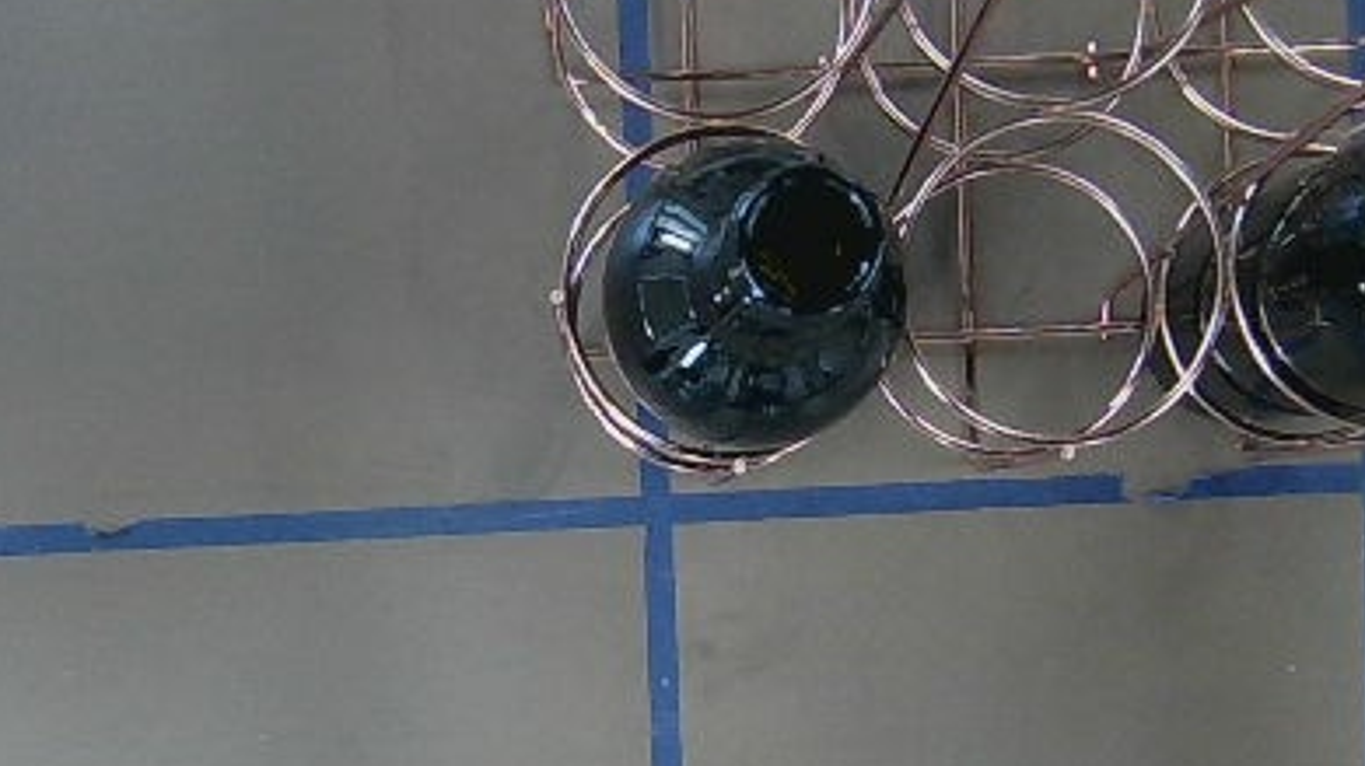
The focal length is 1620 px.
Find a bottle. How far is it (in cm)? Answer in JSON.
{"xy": [754, 271], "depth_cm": 27.8}
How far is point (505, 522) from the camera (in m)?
0.536
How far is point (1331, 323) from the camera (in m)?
0.382
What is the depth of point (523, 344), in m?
0.533
